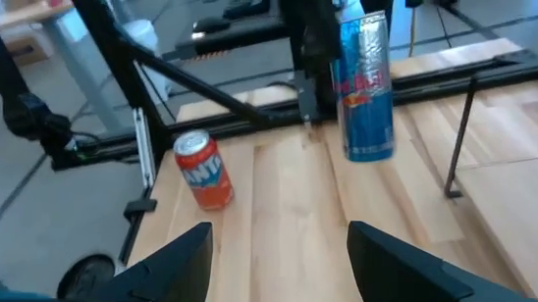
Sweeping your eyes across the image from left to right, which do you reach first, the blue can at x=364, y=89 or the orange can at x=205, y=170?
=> the orange can
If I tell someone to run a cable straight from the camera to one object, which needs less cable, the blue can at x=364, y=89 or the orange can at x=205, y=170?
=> the blue can
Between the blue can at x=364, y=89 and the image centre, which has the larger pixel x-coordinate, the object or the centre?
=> the object
